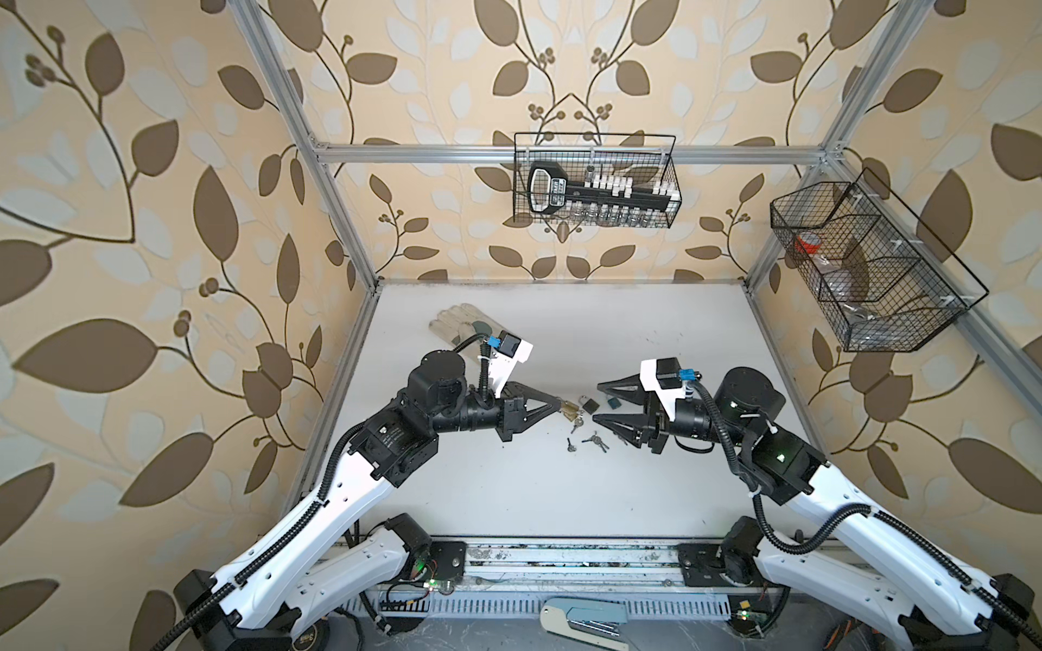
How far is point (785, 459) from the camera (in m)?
0.50
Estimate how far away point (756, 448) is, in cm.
52.2
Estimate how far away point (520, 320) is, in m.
1.14
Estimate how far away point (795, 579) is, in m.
0.58
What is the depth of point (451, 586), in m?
0.72
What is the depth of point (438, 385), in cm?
49.1
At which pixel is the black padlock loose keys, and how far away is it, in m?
(596, 439), 0.907 m
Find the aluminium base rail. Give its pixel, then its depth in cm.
(493, 565), 76.3 cm
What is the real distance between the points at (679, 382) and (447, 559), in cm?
56.5
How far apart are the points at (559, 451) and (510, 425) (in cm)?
39.0
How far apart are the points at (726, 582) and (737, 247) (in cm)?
85.8
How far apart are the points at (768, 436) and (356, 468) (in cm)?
52.2
